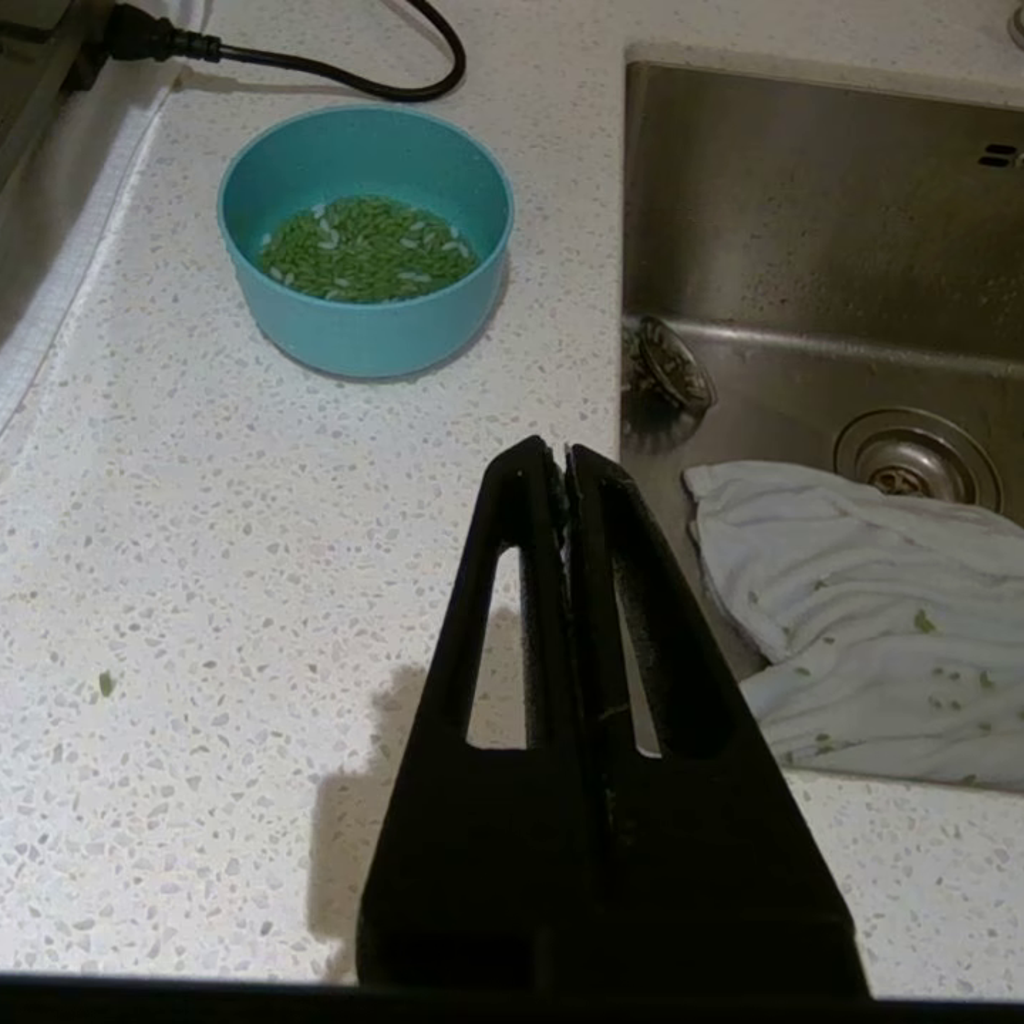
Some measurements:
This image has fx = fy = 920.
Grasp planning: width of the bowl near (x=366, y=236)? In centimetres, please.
11 centimetres

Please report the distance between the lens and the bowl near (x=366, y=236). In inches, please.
15 inches

